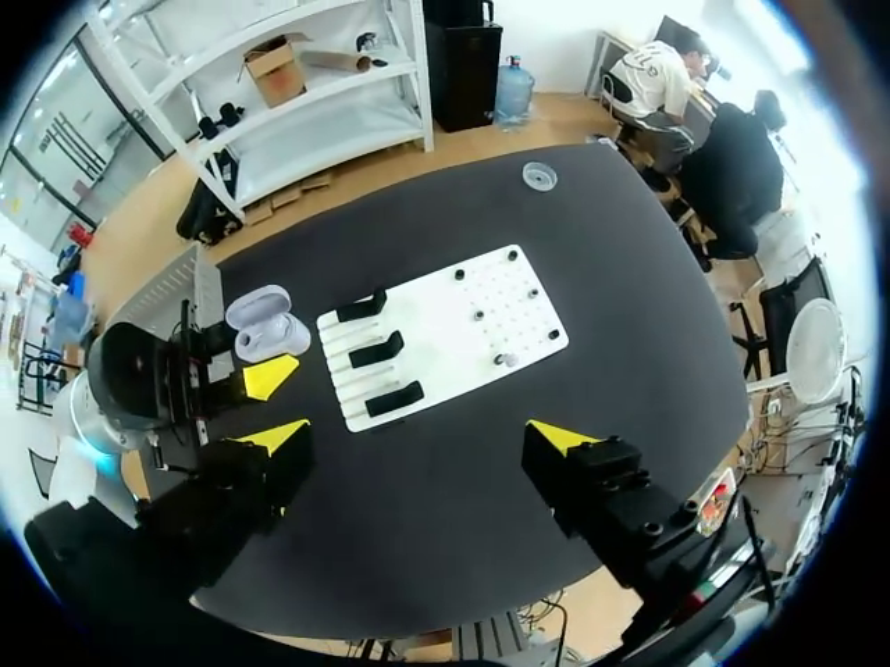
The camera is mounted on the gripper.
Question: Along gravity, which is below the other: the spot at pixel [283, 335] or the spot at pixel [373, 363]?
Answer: the spot at pixel [373, 363]

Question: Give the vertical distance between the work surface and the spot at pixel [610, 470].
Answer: 272 mm

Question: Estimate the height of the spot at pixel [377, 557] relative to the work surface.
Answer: 0 mm

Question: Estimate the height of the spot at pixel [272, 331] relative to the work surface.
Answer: 198 mm

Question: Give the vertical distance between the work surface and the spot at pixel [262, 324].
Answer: 198 mm

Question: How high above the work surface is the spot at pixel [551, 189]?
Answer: 0 mm

